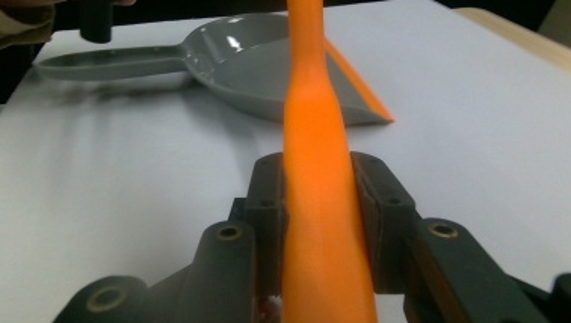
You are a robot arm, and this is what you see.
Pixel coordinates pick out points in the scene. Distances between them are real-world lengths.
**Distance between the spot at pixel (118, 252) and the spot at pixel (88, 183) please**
6.2 centimeters

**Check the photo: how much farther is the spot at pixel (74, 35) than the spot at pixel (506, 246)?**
21.4 centimeters

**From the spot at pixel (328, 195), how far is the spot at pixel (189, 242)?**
11.1 centimeters

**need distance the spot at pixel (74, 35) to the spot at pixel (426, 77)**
39.2 centimeters

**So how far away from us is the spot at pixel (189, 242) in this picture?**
17.2 centimeters

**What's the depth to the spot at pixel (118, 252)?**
16.8 centimeters

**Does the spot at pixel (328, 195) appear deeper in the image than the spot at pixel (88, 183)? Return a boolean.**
false

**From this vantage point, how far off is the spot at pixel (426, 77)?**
30.1 centimeters

